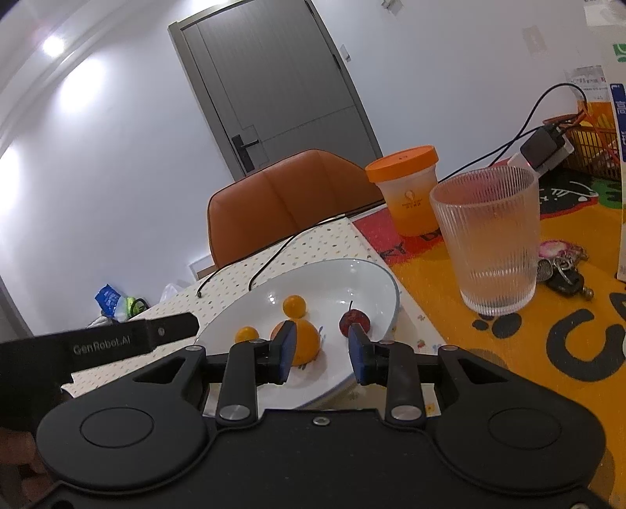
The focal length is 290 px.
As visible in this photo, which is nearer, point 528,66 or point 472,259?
point 472,259

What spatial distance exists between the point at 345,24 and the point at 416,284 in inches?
57.83

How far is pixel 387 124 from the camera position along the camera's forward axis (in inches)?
54.96

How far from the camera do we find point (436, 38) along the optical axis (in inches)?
25.43

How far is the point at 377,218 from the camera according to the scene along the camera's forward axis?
49.9 cm

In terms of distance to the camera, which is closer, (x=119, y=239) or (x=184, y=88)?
(x=184, y=88)

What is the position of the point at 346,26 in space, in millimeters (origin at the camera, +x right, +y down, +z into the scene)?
(123, -1178, 1138)

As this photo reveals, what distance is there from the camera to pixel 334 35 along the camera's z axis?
52.22 inches

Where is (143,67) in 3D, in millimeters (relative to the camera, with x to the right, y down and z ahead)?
(-1125, -1207, 1290)

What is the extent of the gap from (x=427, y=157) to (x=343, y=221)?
0.251 m

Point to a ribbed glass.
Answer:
(491, 239)

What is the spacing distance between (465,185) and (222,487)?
0.252 metres

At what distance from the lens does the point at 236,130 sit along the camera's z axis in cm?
153.8

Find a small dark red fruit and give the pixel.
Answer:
(353, 318)

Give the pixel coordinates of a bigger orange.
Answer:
[303,341]

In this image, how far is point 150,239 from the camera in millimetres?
1664

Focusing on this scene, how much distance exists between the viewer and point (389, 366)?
8.1 centimetres

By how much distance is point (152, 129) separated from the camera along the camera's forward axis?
57.02 inches

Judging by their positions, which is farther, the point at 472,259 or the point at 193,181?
the point at 193,181

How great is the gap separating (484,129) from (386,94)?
2.173 ft
